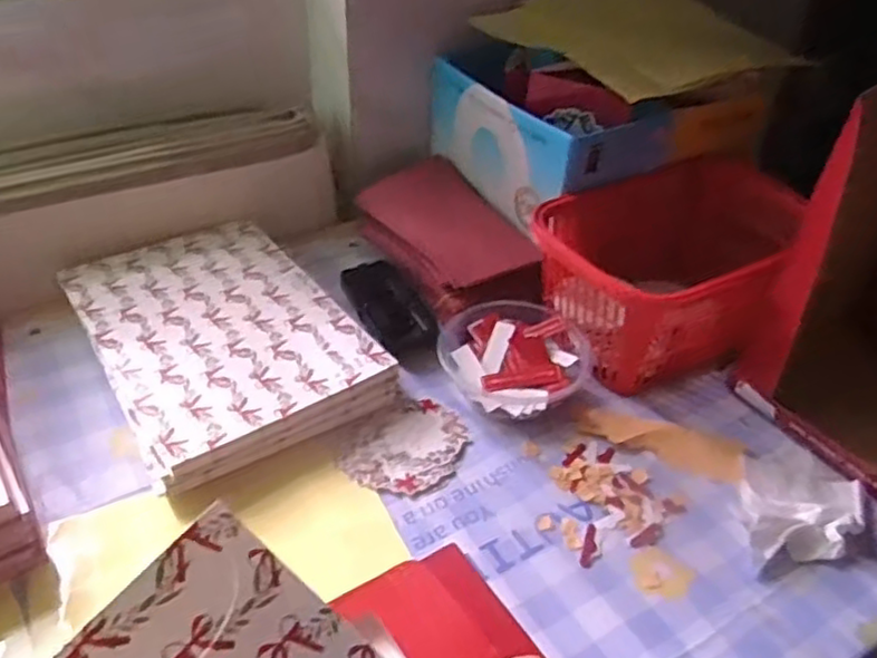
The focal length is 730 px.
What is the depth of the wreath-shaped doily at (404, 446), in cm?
52.7
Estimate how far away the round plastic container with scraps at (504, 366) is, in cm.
57.0
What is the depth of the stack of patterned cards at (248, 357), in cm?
58.9
